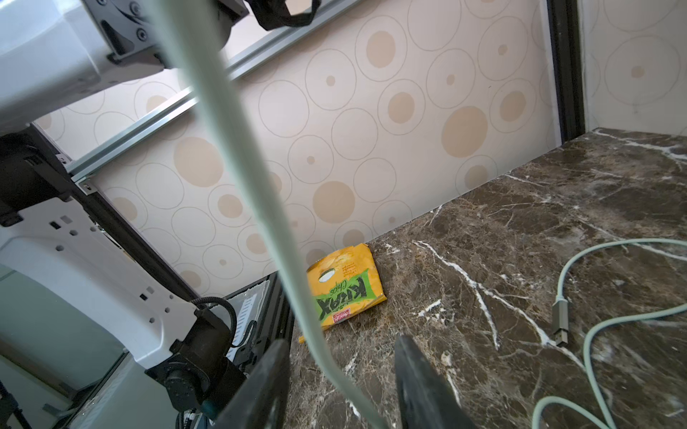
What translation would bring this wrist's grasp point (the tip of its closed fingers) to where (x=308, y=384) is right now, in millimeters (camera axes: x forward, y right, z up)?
(248, -47, -181)

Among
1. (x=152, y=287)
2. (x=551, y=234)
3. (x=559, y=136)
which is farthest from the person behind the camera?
(x=559, y=136)

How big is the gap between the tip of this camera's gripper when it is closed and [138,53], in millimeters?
251

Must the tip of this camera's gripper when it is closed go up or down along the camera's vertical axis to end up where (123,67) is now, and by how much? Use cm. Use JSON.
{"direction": "up", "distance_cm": 16.0}

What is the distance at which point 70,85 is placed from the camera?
192 millimetres

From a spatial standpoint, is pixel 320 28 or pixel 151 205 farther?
pixel 151 205

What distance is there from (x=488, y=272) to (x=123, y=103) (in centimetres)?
72.5

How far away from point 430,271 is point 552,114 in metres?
0.467

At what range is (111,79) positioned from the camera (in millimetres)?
200

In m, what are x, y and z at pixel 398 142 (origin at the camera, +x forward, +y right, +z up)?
(0.546, 0.126, 0.147)

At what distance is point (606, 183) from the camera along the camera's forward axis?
0.372 meters

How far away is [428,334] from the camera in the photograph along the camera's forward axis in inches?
12.48

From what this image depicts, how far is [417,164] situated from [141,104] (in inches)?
23.50

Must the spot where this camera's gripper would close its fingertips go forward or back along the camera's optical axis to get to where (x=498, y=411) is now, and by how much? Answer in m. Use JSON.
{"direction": "forward", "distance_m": 0.131}

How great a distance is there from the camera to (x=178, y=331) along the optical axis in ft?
0.972

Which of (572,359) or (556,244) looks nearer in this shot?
(572,359)

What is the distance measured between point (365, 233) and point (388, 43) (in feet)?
1.304

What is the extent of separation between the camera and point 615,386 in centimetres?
20.4

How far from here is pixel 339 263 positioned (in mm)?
504

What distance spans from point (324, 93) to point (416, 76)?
0.193 meters

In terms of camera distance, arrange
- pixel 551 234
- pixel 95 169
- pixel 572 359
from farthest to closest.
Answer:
pixel 95 169 > pixel 551 234 > pixel 572 359

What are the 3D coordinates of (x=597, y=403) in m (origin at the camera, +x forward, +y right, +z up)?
(0.200, 0.213, -0.151)

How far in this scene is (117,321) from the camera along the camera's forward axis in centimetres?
26.5

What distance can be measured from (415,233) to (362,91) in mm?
298

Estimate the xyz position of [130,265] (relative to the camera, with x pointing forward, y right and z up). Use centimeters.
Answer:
(28.6, -25.2, -6.1)

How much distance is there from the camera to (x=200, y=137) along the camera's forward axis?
1.697 ft
